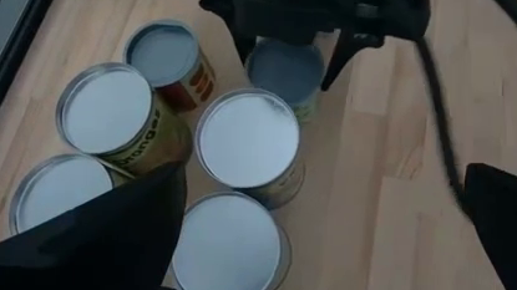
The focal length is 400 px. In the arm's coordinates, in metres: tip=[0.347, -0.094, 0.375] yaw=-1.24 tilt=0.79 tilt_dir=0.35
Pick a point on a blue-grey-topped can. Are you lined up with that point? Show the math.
Blue-grey-topped can: pixel (165, 55)
Spot straight below the gripper: (317, 263)
Offset right in the image ≈ -0.126 m
Offset up in the image ≈ 0.161 m
Image right, in the arm's axes = (cos(yaw), sin(yaw)) = (cos(-1.24), sin(-1.24)) = (0.325, -0.946)
Image up, in the arm's axes = (-sin(yaw), cos(yaw)) = (0.946, 0.325)
Move = offset right · image right + offset up · image up = -0.126 · (0.325, -0.946) + 0.161 · (0.946, 0.325) = (0.111, 0.172) m
New position = tip + move = (0.347, -0.094) + (0.111, 0.172) = (0.458, 0.078) m
Length of the move = √(0.111² + 0.172²) = 0.205 m
Lined up (within 0.02 m)? 0.205 ≥ 0.02, so no
